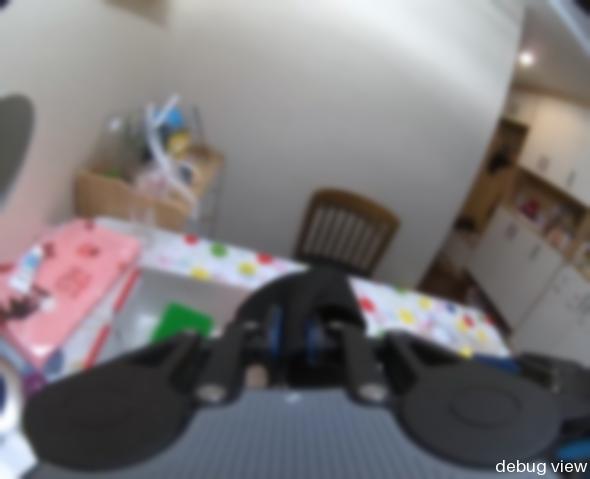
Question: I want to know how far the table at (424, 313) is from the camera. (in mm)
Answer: 674 millimetres

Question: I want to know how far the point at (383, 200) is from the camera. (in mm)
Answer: 1313 millimetres

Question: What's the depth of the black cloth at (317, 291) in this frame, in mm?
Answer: 140 millimetres

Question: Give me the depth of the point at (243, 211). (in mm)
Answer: 1317 millimetres

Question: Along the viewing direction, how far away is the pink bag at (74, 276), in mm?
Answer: 407 millimetres

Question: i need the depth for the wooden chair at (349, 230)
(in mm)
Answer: 1378 millimetres

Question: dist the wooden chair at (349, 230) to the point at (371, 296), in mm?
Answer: 740 millimetres

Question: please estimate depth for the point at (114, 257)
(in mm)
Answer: 476 millimetres

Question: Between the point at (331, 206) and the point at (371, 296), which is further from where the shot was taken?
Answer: The point at (331, 206)

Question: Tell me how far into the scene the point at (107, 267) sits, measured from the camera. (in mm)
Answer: 451 millimetres

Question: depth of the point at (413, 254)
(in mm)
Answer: 1494 millimetres

